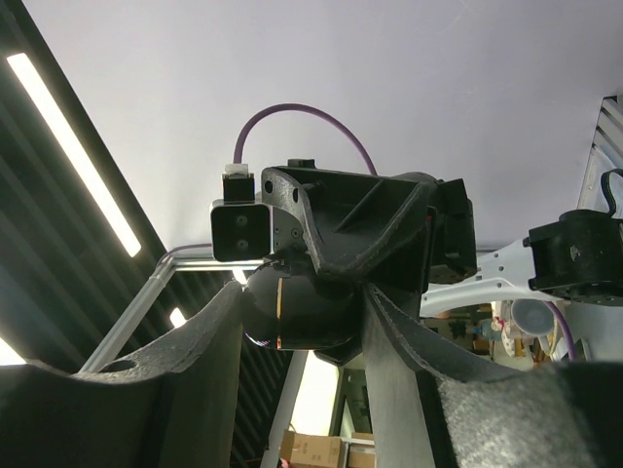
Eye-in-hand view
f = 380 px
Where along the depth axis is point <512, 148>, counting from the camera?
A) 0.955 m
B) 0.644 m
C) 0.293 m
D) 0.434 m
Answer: B) 0.644 m
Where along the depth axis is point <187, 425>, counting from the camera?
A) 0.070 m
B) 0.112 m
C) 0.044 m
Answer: A) 0.070 m
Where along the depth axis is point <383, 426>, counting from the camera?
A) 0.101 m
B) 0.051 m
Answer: A) 0.101 m
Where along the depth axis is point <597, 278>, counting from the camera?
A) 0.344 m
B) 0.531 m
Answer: A) 0.344 m
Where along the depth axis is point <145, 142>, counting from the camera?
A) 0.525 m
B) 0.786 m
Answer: B) 0.786 m
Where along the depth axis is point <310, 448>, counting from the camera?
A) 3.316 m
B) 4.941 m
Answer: A) 3.316 m
